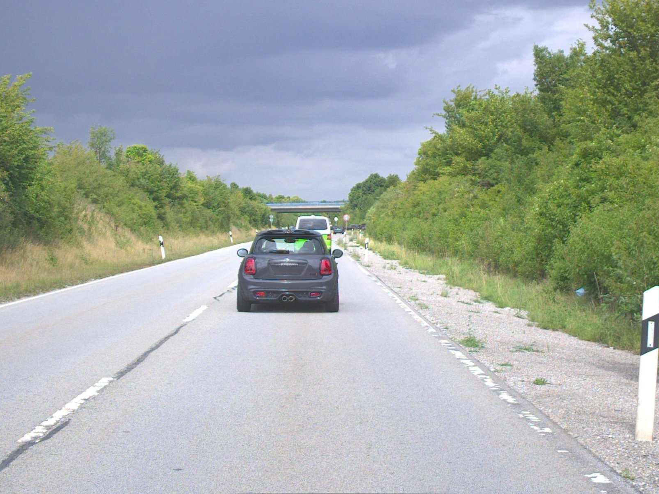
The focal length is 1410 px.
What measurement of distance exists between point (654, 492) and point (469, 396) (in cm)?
425

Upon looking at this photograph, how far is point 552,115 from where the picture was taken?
5150cm

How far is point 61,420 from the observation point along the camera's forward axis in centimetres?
1065

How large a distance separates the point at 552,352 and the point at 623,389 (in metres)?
5.10

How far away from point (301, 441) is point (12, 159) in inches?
1505

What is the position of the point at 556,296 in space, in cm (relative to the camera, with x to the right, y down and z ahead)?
(486, 105, 3028)

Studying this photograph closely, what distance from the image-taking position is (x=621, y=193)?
29911 millimetres

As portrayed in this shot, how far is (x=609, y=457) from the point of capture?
9351 millimetres

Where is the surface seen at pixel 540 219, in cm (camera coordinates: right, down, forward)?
(617, -81, 4126)

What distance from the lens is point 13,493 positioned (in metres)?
7.93

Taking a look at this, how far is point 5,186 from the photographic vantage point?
4112cm

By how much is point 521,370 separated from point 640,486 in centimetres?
636

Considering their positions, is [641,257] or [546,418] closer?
[546,418]

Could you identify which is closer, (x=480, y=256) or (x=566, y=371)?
(x=566, y=371)

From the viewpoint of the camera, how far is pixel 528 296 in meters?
31.8

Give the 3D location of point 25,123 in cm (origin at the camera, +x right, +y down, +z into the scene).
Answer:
(-1076, -436, 4995)

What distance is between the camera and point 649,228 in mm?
21856

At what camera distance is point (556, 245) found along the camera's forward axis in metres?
33.5

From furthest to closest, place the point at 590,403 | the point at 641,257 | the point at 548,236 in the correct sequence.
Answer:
the point at 548,236
the point at 641,257
the point at 590,403

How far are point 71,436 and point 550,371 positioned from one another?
253 inches

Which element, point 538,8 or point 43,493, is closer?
point 43,493

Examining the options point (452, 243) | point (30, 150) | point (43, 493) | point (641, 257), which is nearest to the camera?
point (43, 493)

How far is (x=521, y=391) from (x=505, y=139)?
4738 centimetres
